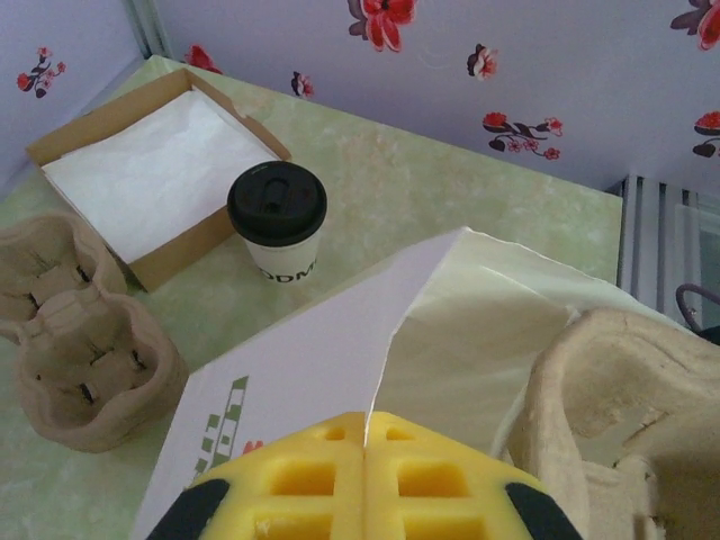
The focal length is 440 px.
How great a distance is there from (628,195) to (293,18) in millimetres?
503

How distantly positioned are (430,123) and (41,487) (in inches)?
23.99

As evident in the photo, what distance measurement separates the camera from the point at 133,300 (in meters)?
0.365

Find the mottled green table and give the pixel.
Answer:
(450, 191)

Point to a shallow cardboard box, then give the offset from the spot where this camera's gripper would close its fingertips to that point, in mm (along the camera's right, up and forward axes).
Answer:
[158,169], offset (-237, 147, 418)

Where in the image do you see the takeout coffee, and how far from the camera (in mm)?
[277,221], 368 mm

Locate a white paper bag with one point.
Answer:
(321, 356)

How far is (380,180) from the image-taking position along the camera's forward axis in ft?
1.848

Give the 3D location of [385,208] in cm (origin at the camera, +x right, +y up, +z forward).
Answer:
(3.1, 7.4, 54.1)

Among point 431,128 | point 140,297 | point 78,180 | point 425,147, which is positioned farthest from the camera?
point 431,128

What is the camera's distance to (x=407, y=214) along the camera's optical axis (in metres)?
0.539

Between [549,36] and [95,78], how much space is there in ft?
1.976

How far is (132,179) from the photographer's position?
504 mm

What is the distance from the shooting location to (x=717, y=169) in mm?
550

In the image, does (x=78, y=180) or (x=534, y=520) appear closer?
(x=534, y=520)

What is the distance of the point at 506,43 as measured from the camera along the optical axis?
0.517 metres

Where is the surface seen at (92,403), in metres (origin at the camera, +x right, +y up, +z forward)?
(-0.220, -0.110, 0.360)

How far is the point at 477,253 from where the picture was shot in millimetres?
127

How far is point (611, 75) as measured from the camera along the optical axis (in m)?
0.506

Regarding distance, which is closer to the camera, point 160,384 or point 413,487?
point 413,487

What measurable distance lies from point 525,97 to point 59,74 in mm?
603
